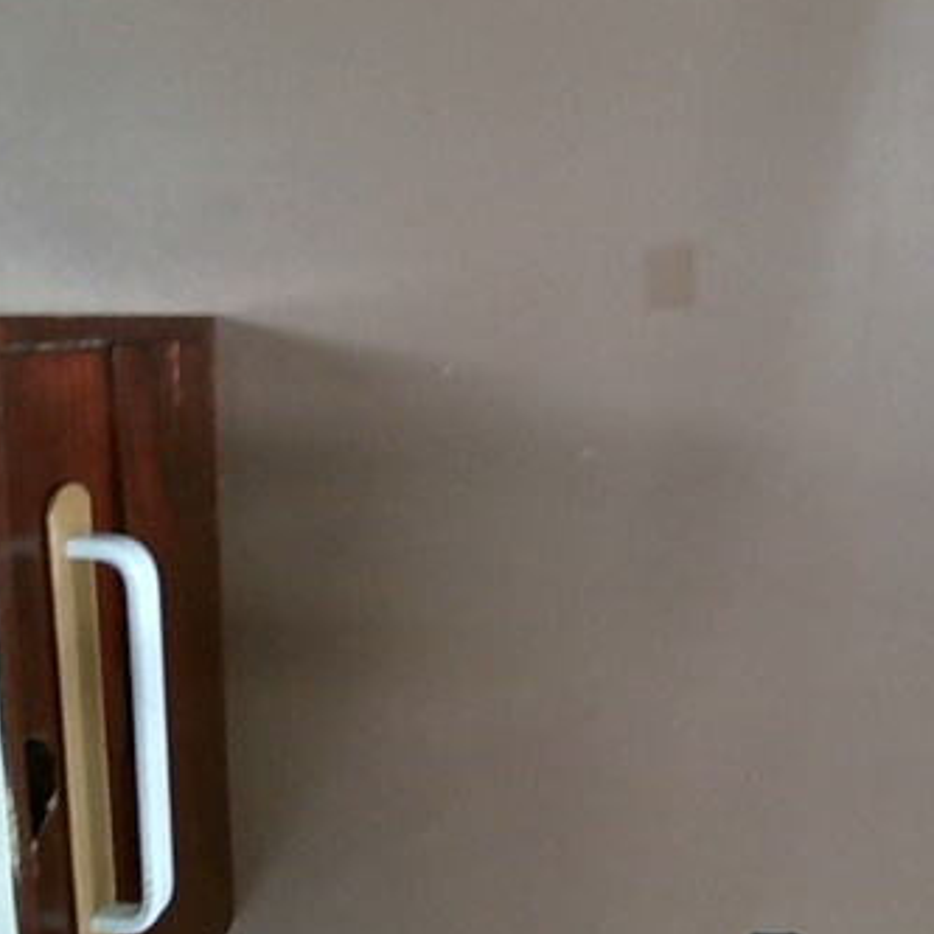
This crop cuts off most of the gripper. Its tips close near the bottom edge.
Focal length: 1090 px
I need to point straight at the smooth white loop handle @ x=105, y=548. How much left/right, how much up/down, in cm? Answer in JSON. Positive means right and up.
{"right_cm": -13.9, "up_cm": 1.3}
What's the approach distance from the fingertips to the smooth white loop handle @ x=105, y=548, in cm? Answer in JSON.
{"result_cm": 26.1}
